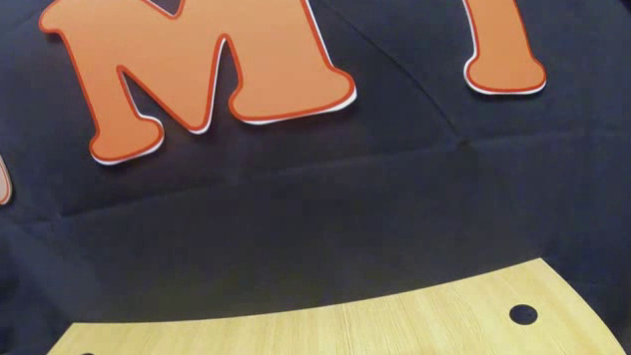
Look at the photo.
Input: Find the depth of point (8, 203).
Output: 38.5cm
Input: Find the depth of point (404, 136).
Output: 40.6cm
Input: Find the depth of point (251, 11).
Output: 32.3cm
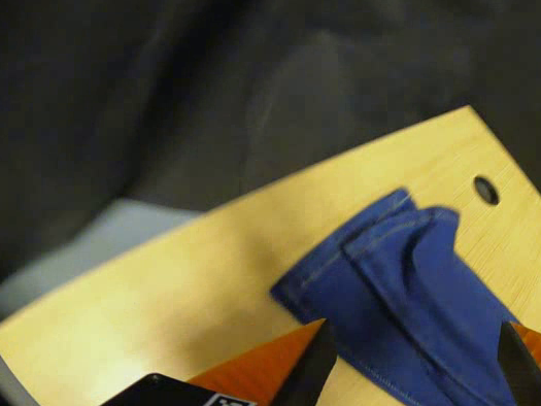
Input: Find the depth of point (212, 29).
Output: 48.1cm
Input: Find the depth of point (515, 232).
Output: 42.2cm
Input: Find the depth of point (476, 317).
Output: 30.9cm
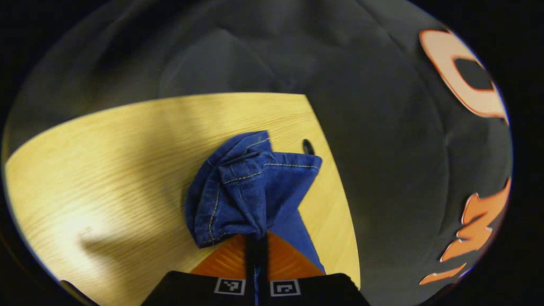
Input: Find the depth of point (267, 267).
Output: 8.2cm
Input: Find the depth of point (350, 59).
Output: 37.8cm
Input: Find the depth of point (167, 240).
Output: 11.4cm
